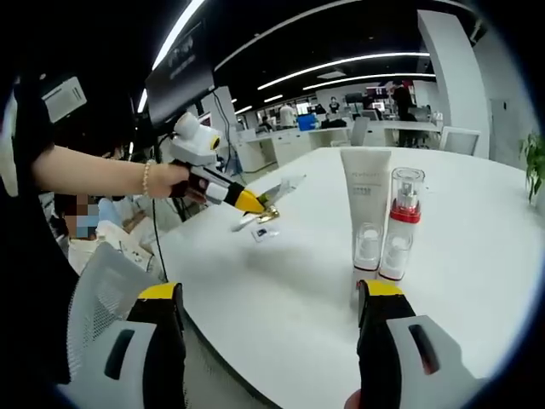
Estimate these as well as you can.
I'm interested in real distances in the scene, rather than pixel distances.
pixel (312, 89) distance from pixel (219, 342)	584 cm
pixel (210, 116) camera depth	69 cm
direct distance pixel (337, 112)–pixel (284, 88)	173 cm
